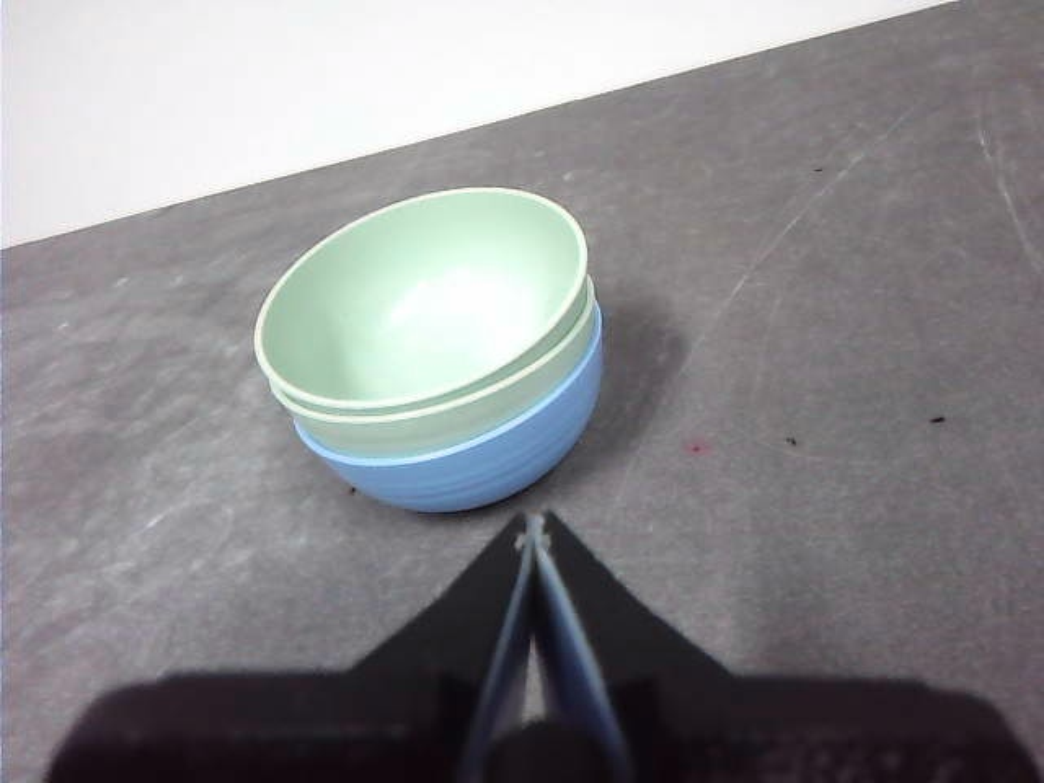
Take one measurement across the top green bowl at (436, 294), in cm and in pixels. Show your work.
True size ≈ 13.1 cm
Edges: (256, 350), (584, 251)
Apparent size = √((584 − 256)² + (350 − 251)²) = 343 px
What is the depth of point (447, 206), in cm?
33.5
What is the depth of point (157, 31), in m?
0.718
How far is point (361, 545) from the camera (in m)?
0.314
